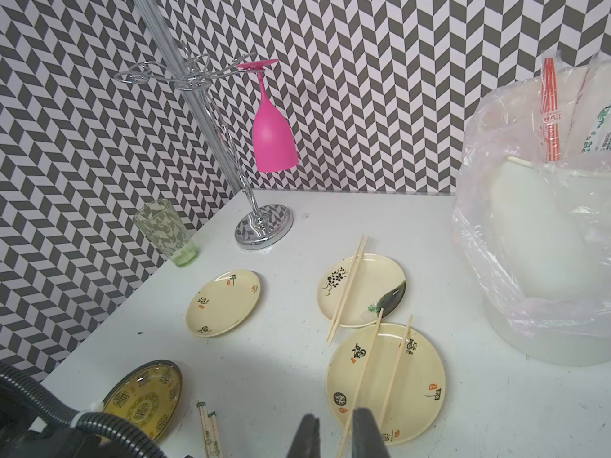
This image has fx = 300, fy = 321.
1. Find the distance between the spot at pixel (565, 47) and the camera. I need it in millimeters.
About 425 mm
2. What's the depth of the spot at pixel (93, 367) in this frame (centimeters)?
About 53 cm
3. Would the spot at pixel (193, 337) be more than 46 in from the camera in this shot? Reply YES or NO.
NO
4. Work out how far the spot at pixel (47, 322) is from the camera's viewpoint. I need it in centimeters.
About 63 cm
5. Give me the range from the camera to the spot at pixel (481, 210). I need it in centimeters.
About 25 cm
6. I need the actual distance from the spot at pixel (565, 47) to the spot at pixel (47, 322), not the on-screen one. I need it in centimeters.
About 100 cm
